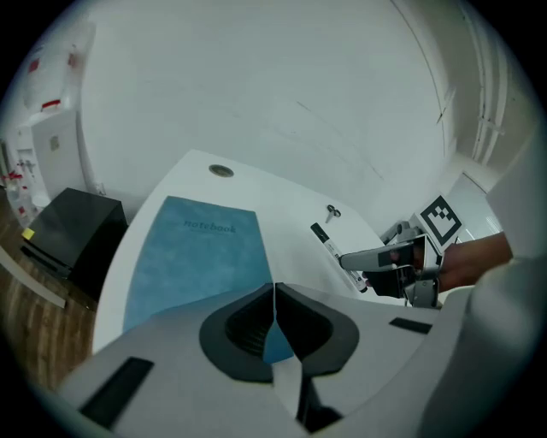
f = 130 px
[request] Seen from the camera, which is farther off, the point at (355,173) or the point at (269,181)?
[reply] the point at (355,173)
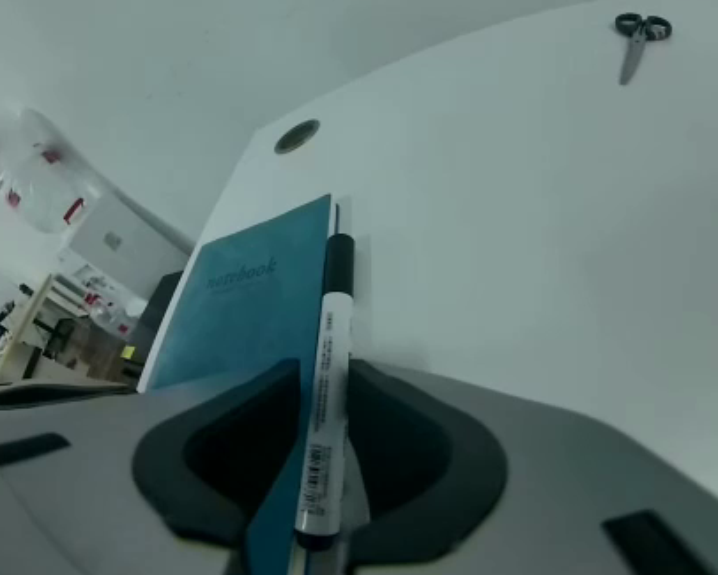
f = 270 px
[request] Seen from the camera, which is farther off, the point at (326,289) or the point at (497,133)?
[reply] the point at (497,133)
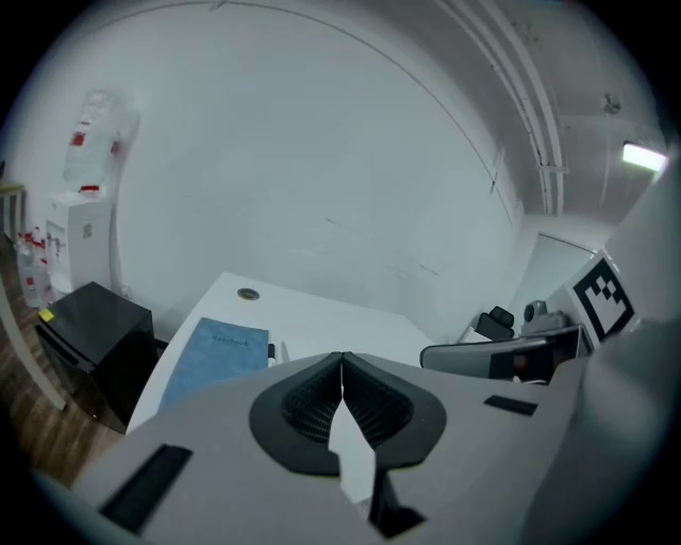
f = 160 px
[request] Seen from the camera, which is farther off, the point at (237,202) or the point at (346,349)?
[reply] the point at (237,202)
